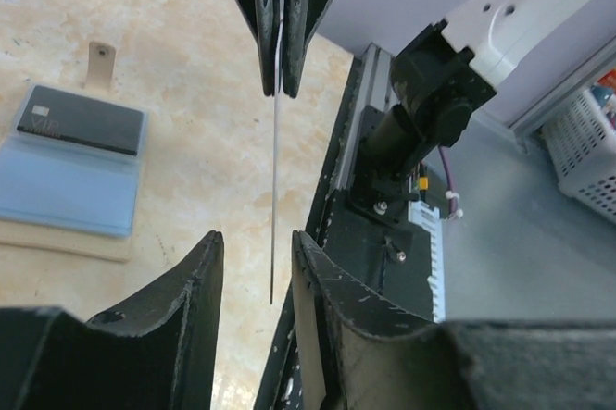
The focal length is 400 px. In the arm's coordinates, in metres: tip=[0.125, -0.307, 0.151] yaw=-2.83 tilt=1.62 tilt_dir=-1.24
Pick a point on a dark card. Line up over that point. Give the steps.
Dark card: at (63, 116)
Going straight down, the gripper lands at: (175, 365)
Error right in the image ≈ -0.118 m
Error up in the image ≈ 0.167 m
Image right, in the arm's axes = (cos(yaw), sin(yaw)) = (cos(-2.83), sin(-2.83)) = (-0.952, -0.307)
Image up, in the arm's axes = (-sin(yaw), cos(yaw)) = (0.307, -0.952)
Move = error right × image right + error up × image up = -0.118 × (-0.952, -0.307) + 0.167 × (0.307, -0.952) = (0.164, -0.123) m
Goal = tip + move = (0.125, -0.307) + (0.164, -0.123) = (0.289, -0.430) m
Length of the move = √(0.164² + (-0.123)²) = 0.205 m
Lined up already (within 0.02 m)? 0.205 ≥ 0.02, so no
